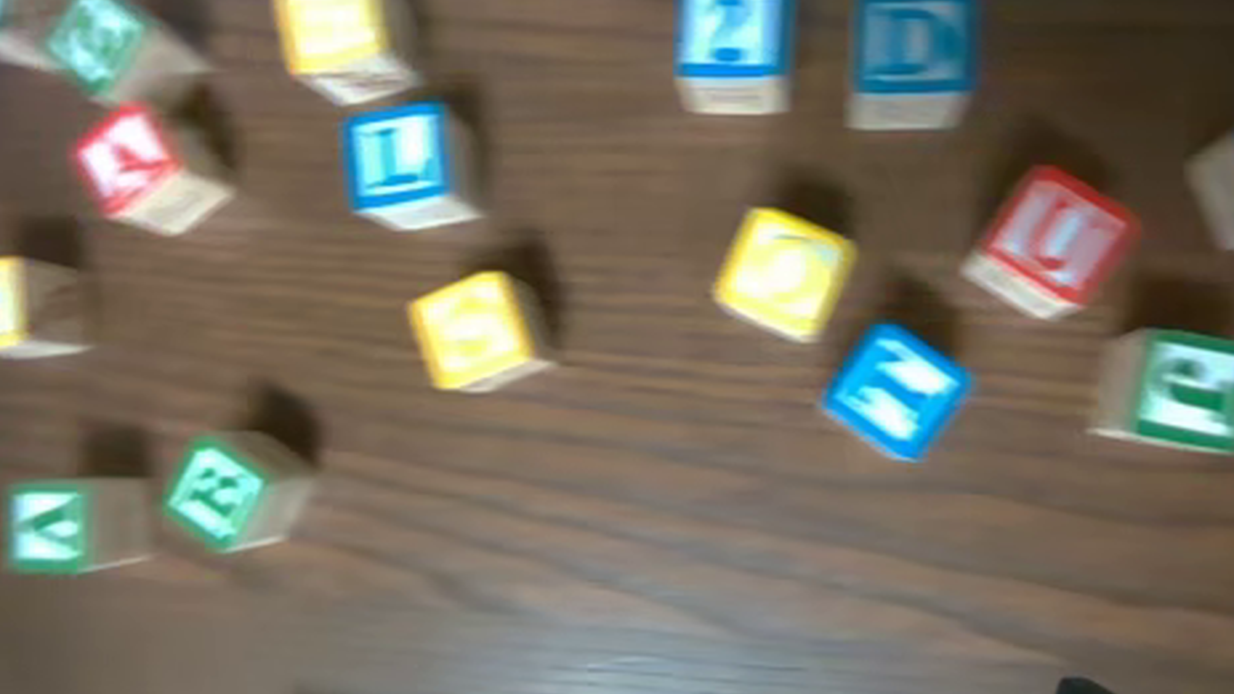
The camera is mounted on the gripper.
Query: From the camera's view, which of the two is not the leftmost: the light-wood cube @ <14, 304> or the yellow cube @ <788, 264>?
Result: the yellow cube
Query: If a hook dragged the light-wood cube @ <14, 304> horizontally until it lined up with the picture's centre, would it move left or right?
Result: right
